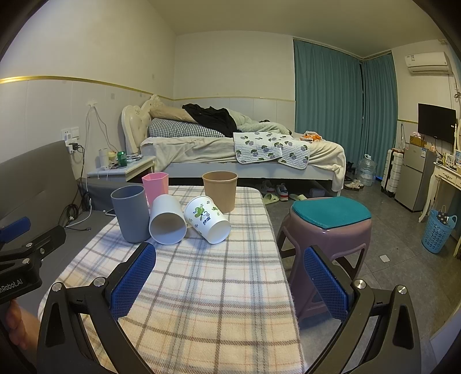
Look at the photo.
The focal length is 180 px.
If the camera had to face away from the pink cup at pixel [154, 182], which way would it rotate, right or left? right
With pixel x increasing to the right, is the teal cushion at pixel [333, 212]'s x-coordinate minus the image centre's x negative or positive? positive
If the box drawn around the grey cup at pixel [128, 199] is expanded until it covers the tan cup at pixel [219, 185] too, which vertical edge of the box stays where it was, the left or right one? left
Sharing only one half of the picture, left or right, which half would mostly show the teal cushion at pixel [333, 212]? right
Compared with panning left, does panning the camera right carry more or less chance of the pink cup at pixel [154, 182] blocking the middle of the view? less
